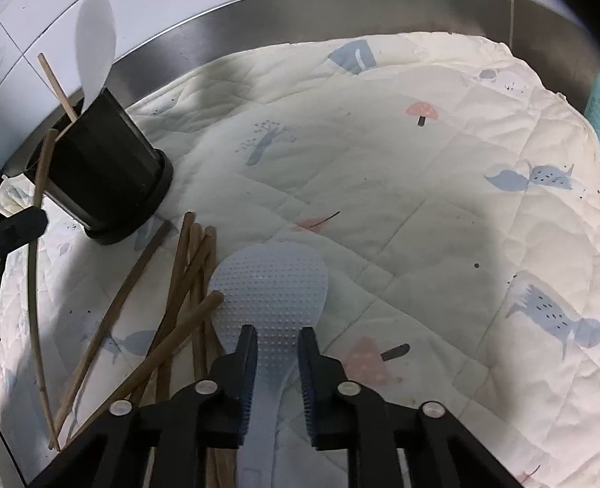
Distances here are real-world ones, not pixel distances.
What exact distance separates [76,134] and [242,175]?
0.135m

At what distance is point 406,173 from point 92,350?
266 millimetres

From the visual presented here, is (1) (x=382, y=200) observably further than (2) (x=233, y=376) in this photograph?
Yes

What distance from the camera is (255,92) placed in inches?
10.38

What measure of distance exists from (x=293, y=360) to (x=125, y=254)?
0.565 feet

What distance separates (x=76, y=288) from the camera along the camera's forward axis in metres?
0.201

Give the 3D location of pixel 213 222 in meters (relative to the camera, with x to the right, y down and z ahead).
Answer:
(-0.062, -0.016, 0.195)

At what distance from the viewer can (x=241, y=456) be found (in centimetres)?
10.9

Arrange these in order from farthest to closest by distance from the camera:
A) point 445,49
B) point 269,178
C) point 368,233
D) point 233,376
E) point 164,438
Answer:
point 445,49 > point 269,178 > point 368,233 > point 233,376 > point 164,438

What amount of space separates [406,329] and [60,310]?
29.5cm

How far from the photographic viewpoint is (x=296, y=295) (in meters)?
0.137

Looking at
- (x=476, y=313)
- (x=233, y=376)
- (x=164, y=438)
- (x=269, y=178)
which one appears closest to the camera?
(x=164, y=438)

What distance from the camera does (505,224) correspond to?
0.462 ft

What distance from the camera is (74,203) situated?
17.1 cm

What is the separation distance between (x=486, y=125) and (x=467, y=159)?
0.170 feet

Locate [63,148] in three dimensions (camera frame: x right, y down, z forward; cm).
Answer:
(-16.3, -7.1, 13.6)

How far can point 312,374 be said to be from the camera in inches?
3.44

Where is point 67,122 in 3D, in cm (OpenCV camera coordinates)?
(-22.5, -12.6, 18.5)

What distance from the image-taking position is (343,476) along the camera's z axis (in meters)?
0.097

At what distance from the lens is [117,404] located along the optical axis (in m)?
0.059

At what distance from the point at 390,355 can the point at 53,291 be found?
318 mm

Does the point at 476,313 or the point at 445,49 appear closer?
the point at 476,313

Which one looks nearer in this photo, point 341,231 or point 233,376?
point 233,376
